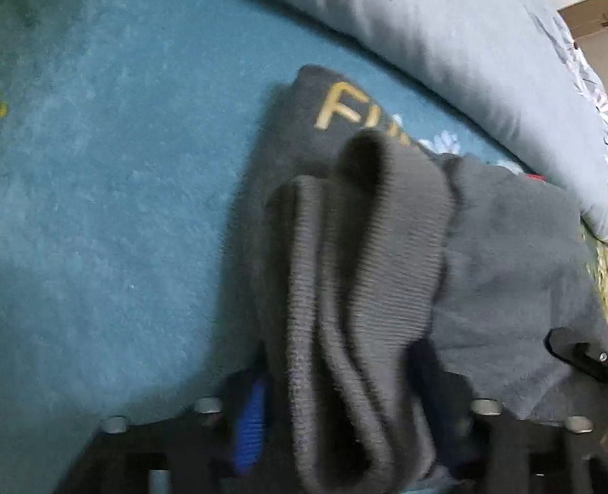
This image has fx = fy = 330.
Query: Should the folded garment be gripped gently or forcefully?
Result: Gently
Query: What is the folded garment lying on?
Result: A teal blanket
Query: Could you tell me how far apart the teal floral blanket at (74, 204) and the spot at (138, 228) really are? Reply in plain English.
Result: 0.027 m
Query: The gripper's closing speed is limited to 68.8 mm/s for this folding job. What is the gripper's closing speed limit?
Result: The gripper's closing speed limit is 68.8 mm/s.
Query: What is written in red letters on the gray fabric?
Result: The letters are yellow, not red
